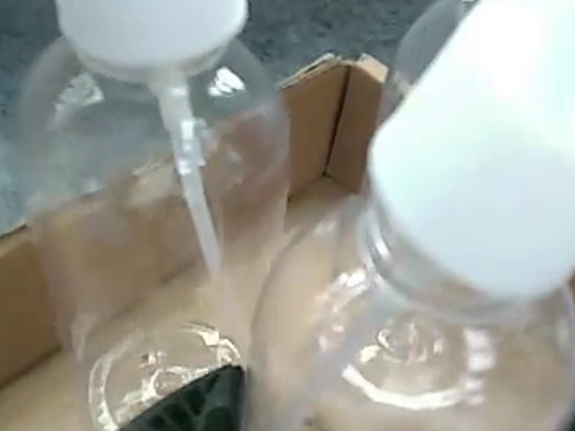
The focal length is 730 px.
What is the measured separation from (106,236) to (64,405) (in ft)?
0.267

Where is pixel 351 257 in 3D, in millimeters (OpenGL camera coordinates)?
(7, -5, -83)

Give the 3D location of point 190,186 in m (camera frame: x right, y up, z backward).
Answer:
(-0.013, 0.004, -0.100)

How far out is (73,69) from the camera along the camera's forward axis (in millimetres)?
95

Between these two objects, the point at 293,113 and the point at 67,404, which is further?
the point at 293,113

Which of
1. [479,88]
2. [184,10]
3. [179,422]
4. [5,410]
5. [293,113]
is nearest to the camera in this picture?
[479,88]

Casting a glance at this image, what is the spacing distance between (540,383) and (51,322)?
0.393ft

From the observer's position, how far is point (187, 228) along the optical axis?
0.106 m

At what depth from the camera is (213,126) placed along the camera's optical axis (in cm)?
9.6

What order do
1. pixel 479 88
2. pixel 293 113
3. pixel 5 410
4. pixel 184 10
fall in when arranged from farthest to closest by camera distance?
pixel 293 113 > pixel 5 410 > pixel 184 10 > pixel 479 88

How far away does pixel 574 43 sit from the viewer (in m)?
0.055

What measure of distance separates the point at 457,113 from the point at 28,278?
12.1 centimetres

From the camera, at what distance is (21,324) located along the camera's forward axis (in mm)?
164

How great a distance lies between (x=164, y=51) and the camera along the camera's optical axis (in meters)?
0.086

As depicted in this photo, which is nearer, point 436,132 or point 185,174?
point 436,132

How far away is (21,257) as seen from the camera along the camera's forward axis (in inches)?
6.06

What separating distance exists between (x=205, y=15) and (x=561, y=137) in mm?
44

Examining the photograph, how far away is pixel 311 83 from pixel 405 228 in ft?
0.424

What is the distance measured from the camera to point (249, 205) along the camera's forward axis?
0.109 m

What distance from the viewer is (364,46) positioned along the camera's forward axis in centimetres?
27.7

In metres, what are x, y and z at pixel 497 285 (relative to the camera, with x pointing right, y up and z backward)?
(0.020, -0.007, -0.068)

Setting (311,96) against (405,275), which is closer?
(405,275)

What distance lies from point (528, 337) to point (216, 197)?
0.046m
